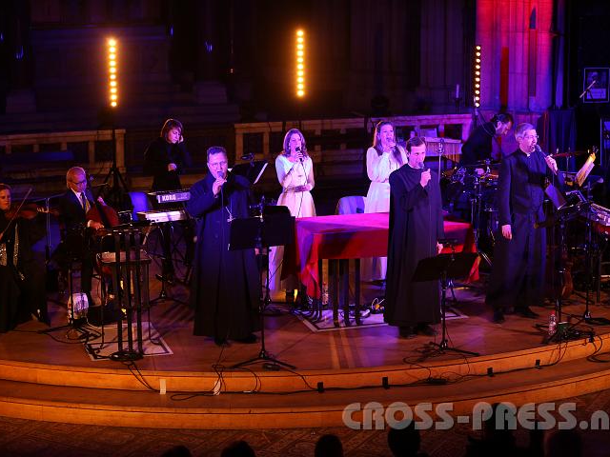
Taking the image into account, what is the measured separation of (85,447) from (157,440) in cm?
54

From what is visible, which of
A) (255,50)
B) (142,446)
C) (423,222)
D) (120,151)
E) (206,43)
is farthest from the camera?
(255,50)

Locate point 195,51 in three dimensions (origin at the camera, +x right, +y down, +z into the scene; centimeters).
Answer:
(-229, -371, 2228)

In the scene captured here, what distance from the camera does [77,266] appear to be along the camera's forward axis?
39.8ft

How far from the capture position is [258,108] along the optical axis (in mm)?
22936

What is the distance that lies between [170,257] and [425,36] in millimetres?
11740

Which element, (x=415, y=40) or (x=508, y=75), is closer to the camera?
(x=508, y=75)

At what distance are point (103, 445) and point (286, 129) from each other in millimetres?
10266

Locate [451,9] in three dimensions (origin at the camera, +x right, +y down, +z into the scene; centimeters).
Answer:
(302, -452, 2185)

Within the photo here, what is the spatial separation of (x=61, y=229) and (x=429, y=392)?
4.71 meters

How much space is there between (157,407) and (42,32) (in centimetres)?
1409

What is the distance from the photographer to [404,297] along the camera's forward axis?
377 inches

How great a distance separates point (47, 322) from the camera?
10.3 m

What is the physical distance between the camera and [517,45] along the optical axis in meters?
18.6

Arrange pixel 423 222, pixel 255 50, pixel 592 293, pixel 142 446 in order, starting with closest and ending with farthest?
pixel 142 446, pixel 423 222, pixel 592 293, pixel 255 50

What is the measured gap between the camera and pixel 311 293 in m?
10.1

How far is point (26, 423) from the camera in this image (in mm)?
8521

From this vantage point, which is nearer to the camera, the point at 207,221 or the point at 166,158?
the point at 207,221

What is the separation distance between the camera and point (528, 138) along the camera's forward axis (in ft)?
32.8

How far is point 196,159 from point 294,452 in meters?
10.5

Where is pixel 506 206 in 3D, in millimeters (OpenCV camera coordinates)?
(1925, -214, 10094)

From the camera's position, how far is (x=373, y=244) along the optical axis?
33.2 ft

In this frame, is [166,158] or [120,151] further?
[120,151]
